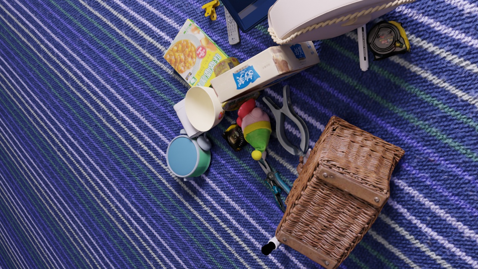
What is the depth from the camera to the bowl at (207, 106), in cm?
89.9
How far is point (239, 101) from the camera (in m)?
0.801
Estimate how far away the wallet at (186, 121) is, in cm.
96.4
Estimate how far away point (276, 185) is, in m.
0.856
